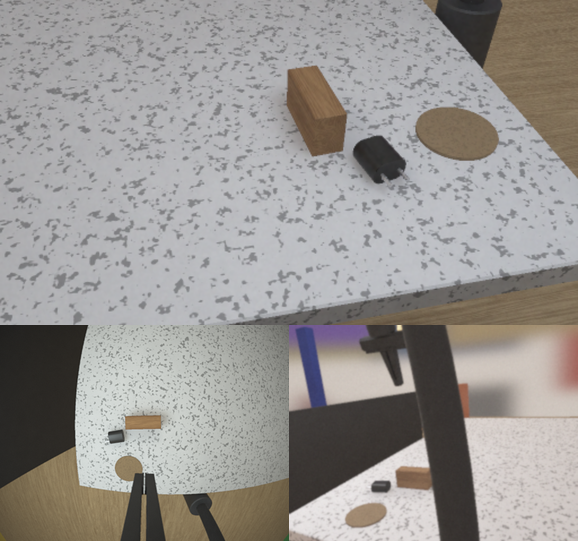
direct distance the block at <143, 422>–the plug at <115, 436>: 0.090 meters
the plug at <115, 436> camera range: 0.362 meters
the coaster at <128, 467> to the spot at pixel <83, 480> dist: 0.172 meters
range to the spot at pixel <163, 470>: 0.403 meters
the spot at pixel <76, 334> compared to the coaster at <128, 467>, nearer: The coaster at <128, 467>
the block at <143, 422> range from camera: 0.331 meters
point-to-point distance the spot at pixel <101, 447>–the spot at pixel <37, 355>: 0.539 meters
